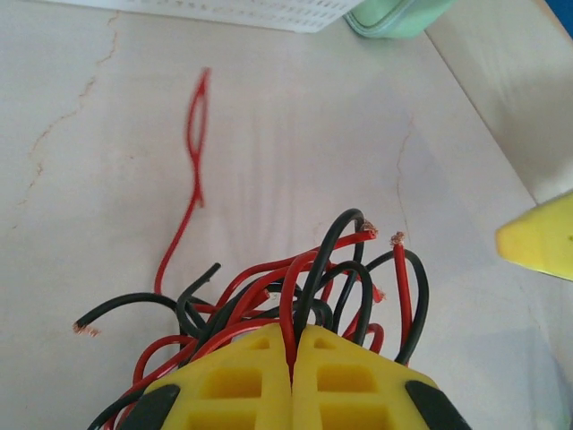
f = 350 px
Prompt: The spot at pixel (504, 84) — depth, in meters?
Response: 0.541

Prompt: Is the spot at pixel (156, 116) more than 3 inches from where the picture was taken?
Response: Yes

